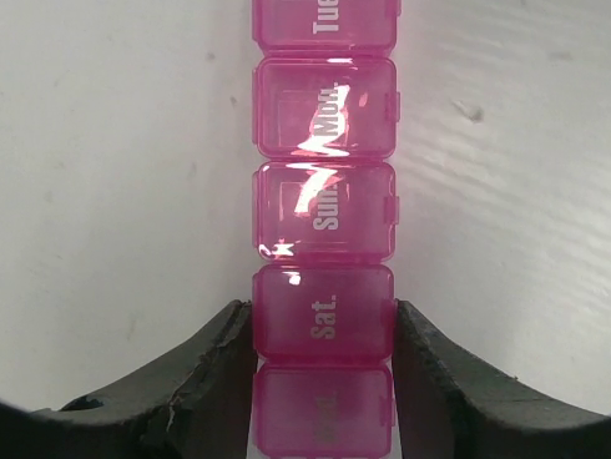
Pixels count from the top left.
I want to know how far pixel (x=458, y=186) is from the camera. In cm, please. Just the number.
15.0
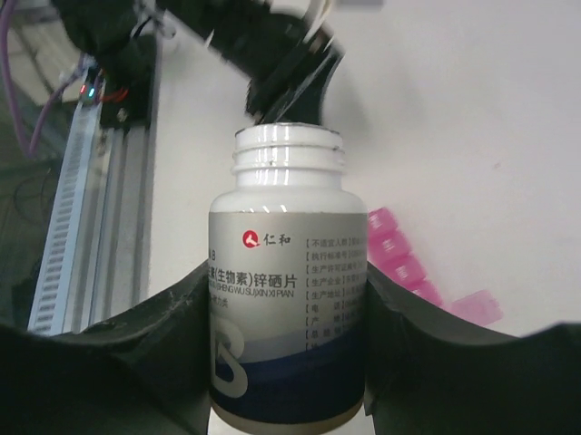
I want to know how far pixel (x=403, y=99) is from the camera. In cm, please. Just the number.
47.1
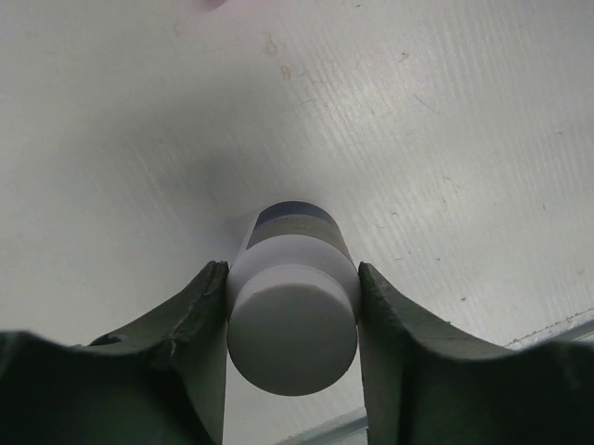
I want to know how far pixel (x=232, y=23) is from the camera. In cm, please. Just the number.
16.1
